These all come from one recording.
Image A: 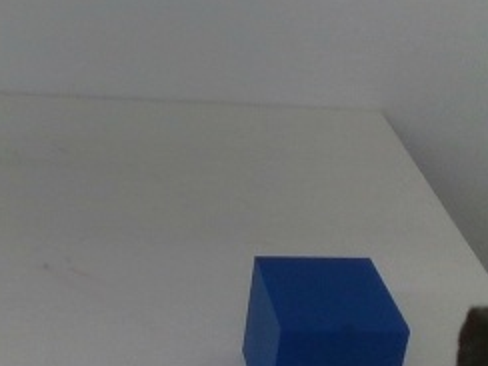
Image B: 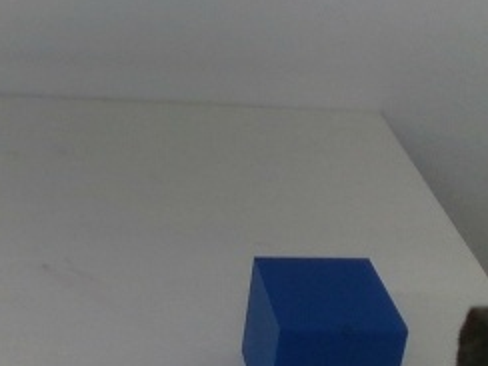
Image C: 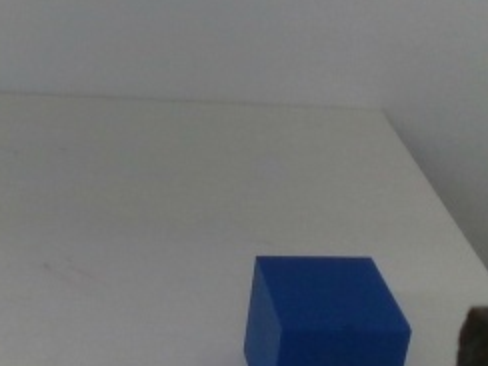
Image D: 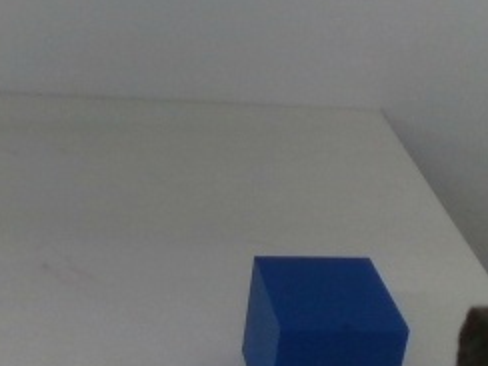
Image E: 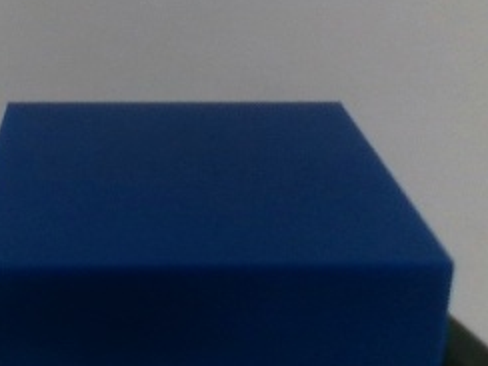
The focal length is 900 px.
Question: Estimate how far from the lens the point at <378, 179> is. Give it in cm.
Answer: Around 11.6 cm

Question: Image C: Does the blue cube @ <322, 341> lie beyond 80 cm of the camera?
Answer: No

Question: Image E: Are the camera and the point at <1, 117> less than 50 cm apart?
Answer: Yes

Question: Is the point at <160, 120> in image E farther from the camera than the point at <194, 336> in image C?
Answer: No

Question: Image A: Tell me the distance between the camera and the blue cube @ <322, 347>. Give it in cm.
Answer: Around 34.6 cm

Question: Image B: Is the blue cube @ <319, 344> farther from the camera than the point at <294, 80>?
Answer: No

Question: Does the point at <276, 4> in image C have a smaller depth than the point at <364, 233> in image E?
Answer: No

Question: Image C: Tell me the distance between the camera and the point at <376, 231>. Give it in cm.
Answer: Around 52.4 cm

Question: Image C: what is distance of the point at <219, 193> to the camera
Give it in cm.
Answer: Around 54.2 cm

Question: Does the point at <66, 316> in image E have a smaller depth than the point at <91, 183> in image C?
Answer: Yes

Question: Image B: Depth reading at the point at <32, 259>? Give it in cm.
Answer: Around 45.5 cm

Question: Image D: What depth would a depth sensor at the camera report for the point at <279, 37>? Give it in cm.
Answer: Around 64.3 cm

